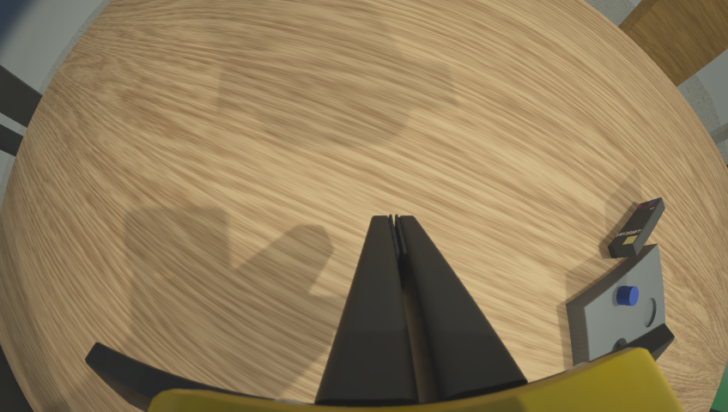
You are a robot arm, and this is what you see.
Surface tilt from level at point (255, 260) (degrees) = 0
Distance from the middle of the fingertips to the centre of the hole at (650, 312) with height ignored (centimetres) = 21.7
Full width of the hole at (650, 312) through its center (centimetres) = 2.3
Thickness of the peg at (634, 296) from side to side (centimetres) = 1.3
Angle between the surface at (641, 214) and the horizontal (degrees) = 90
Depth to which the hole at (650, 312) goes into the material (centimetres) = 0.3
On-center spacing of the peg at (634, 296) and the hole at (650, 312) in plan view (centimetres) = 5.2
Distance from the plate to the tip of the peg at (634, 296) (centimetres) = 1.2
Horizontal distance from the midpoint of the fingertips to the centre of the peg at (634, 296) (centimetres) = 16.5
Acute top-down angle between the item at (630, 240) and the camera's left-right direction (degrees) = 28
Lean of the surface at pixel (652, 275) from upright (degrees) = 90
